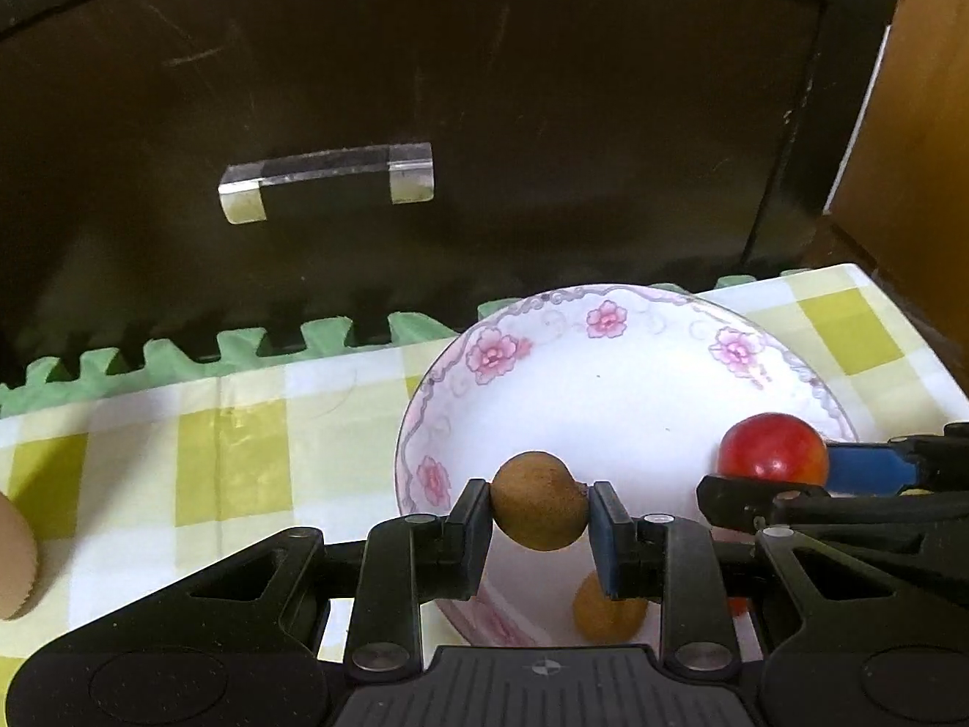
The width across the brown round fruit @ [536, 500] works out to 28 mm.
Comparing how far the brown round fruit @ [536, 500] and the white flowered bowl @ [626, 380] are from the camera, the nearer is the brown round fruit.
